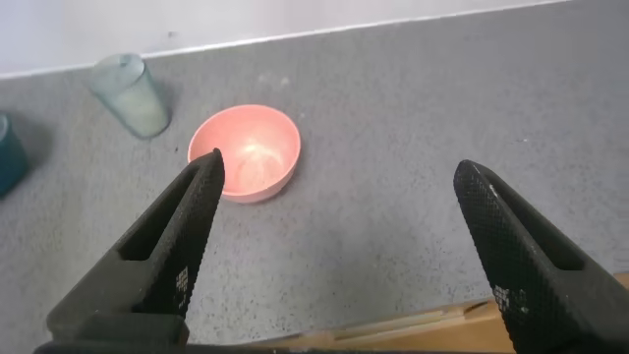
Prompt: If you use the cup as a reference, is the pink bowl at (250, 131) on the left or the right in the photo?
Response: right

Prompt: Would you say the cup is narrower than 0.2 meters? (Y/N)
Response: Y

